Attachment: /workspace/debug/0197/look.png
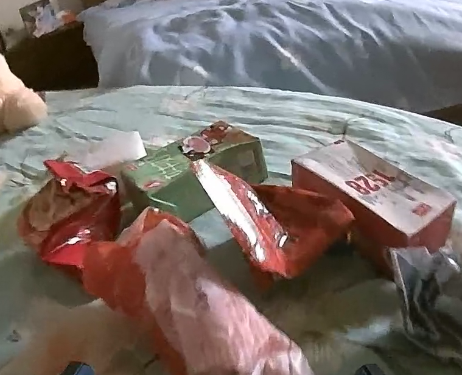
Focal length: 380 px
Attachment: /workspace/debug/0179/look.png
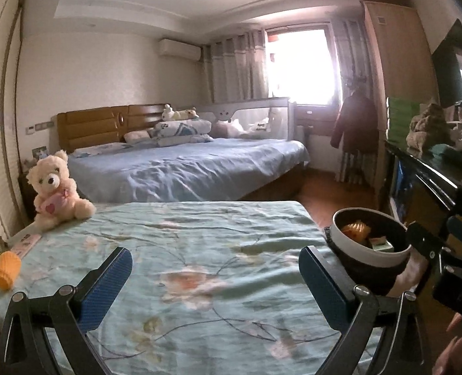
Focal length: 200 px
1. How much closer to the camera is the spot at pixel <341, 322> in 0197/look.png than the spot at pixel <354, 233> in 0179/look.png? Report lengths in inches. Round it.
9 inches
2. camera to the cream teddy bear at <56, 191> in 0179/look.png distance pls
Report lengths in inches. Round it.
16 inches
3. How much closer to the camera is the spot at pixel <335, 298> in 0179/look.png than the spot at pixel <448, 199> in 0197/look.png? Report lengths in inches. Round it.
4 inches
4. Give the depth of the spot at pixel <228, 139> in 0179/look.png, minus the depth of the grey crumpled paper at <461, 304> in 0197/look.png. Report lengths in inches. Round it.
84 inches
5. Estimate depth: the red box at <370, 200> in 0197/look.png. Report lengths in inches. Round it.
7 inches
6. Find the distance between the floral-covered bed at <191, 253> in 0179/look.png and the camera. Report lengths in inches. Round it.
14 inches
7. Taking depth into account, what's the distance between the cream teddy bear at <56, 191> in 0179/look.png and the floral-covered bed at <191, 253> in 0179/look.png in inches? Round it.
16 inches
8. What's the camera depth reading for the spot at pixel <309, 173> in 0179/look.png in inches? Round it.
105 inches
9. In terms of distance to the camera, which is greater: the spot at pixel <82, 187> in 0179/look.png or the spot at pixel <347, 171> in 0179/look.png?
the spot at pixel <347, 171> in 0179/look.png
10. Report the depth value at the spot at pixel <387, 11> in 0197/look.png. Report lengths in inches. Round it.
25 inches
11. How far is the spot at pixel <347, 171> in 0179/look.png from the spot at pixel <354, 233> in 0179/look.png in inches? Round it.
90 inches
